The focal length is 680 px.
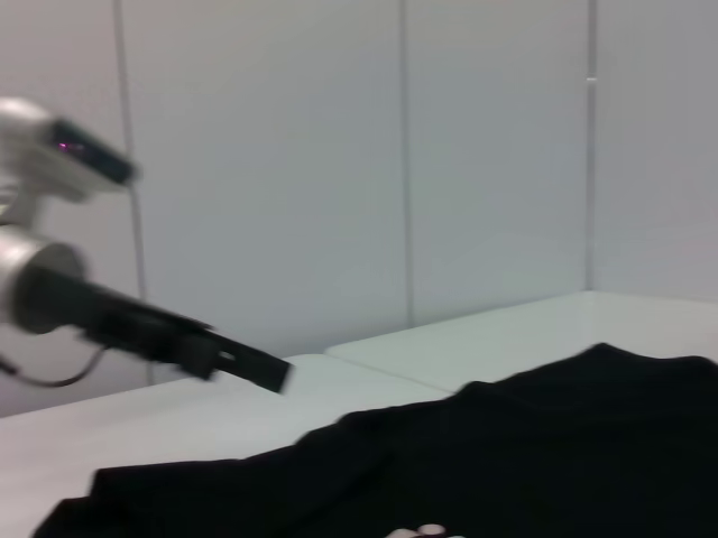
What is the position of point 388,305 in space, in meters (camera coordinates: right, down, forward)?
(0.036, 0.055, 1.074)

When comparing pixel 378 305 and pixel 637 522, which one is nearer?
pixel 637 522

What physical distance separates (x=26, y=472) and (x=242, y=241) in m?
0.439

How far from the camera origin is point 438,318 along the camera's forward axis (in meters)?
1.122

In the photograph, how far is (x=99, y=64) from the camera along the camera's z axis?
2.734 feet

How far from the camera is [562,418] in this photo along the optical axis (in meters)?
0.626

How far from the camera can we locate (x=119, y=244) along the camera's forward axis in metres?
0.867

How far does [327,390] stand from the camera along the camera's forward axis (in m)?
0.757

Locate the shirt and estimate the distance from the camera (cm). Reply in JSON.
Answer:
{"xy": [505, 447], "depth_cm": 56.4}

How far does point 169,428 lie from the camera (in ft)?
2.167

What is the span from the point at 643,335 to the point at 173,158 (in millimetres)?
674

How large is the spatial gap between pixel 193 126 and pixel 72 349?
0.322 meters

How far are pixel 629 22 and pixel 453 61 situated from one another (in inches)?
12.81

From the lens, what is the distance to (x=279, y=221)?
3.174 ft

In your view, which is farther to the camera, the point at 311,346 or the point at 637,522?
the point at 311,346

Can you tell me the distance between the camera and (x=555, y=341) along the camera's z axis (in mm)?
932

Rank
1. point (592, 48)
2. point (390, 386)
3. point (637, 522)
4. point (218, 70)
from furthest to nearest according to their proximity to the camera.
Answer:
1. point (592, 48)
2. point (218, 70)
3. point (390, 386)
4. point (637, 522)

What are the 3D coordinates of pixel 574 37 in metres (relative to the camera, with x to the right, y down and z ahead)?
(0.366, -0.410, 1.201)
